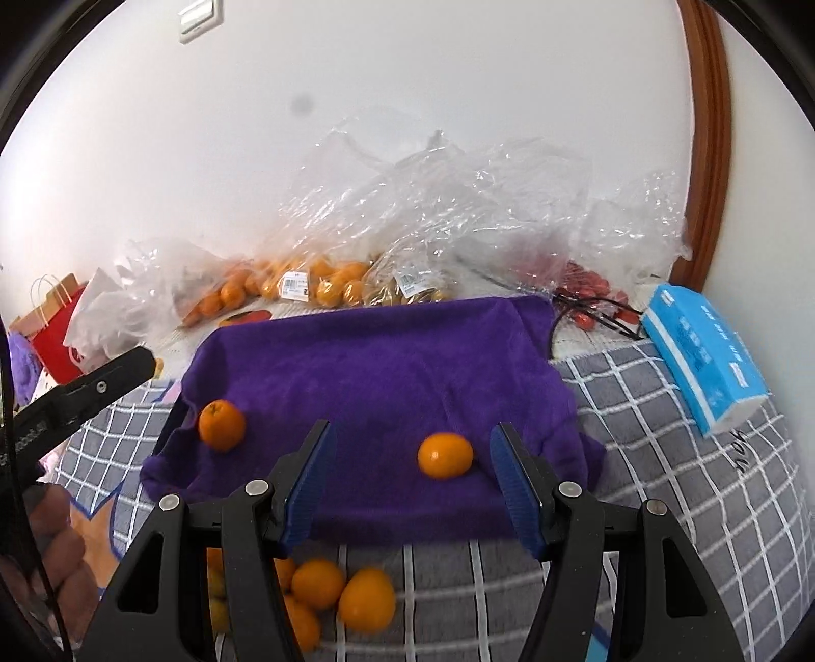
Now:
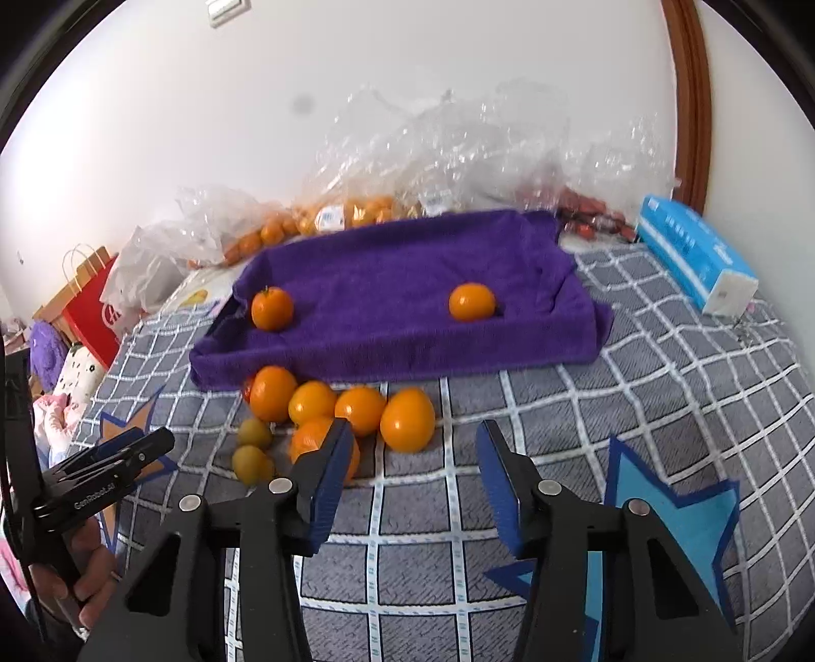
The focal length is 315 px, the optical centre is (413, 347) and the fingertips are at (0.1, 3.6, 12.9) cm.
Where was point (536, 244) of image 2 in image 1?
[528, 363]
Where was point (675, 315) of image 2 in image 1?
[675, 451]
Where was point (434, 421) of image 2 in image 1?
[395, 597]
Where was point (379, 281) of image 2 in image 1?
[341, 393]
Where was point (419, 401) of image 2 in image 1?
[379, 585]
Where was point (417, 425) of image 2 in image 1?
[376, 612]
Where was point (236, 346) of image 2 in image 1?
[185, 469]
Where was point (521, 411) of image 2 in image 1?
[488, 590]
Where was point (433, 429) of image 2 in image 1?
[393, 608]
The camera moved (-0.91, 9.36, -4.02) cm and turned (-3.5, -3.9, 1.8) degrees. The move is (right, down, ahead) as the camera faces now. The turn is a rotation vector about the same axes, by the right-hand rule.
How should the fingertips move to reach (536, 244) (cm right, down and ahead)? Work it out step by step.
Same point in image 1: (528, 363)
Lens distortion: too large to triangulate
Depth ~ 27.3 cm
Right of the camera ~ 11.7 cm
Down from the camera ~ -9.9 cm
From the fingertips = (right, down, depth) - fingertips = (11.7, -9.9, 27.3) - (0.1, 3.6, 12.9) = (11.6, -13.5, 14.4) cm
Is that point where the fingertips would close? no
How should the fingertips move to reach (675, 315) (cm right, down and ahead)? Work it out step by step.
Same point in image 1: (675, 451)
Lens distortion: too large to triangulate
Depth ~ 20.6 cm
Right of the camera ~ 23.2 cm
Down from the camera ~ -2.8 cm
From the fingertips = (right, down, depth) - fingertips = (23.2, -2.8, 20.6) - (0.1, 3.6, 12.9) = (23.1, -6.4, 7.7) cm
Is that point where the fingertips would close? no
